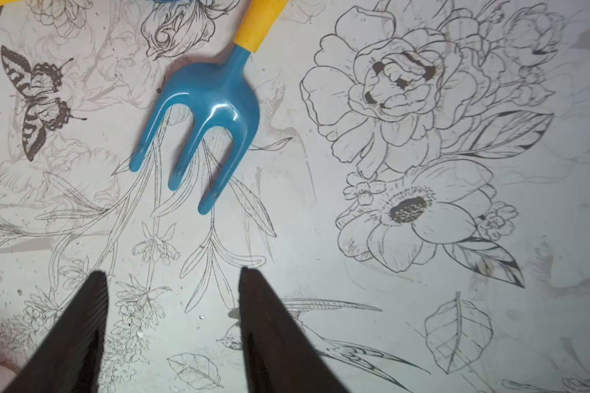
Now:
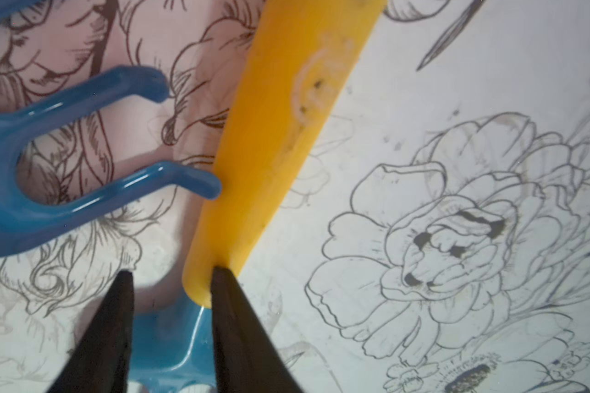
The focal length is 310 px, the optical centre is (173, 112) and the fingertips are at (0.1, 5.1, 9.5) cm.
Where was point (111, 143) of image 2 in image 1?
out of view
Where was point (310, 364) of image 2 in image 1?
[294, 150]
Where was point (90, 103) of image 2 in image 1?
out of view
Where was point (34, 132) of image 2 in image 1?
out of view
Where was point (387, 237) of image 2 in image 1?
[355, 59]
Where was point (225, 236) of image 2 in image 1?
[261, 3]
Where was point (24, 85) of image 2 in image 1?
out of view
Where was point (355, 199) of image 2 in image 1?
[338, 26]
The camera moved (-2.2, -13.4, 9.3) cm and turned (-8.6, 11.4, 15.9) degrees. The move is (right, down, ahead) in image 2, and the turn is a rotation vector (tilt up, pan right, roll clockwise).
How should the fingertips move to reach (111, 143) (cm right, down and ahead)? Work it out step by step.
In image 1: out of view, so can't triangulate
Estimated depth: about 10.0 cm
Right of the camera = (x - centre x) * depth / focal length = (111 - 173) * 10.0 / 310 = -2.0 cm
Down from the camera = (y - centre y) * depth / focal length = (143 - 112) * 10.0 / 310 = 1.0 cm
Offset = (right, down, depth) - fingertips = (-2.0, 1.0, 10.0) - (0.1, 5.1, 9.5) = (-2.1, -4.1, 0.5) cm
Would closing now pinch that exact spot? no
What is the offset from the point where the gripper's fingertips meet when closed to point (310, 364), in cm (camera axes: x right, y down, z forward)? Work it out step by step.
In image 1: (294, 150)
Lens distortion: small
With the camera's turn undone = (294, 150) rotated by (8.6, -11.4, -15.9) degrees = (227, 78)
Shift in y = 78 - 364 = -286 px
Pixels from centre = 78 - 112 = -34 px
Depth = (focal length * move down - pixels from centre * move ahead) / shift = (310 * (-13.4) - (-34) * 9.3) / (-286) = (-4154 - (-316.2)) / (-286) = -3837.8 / (-286) = 13.4 cm
Right of the camera: about 5.9 cm
Down from the camera: about 10.2 cm
Offset = (right, down, depth) - fingertips = (5.9, 10.2, 13.4) - (0.1, 5.1, 9.5) = (5.8, 5.1, 3.9) cm
Would closing now pinch that exact spot? no
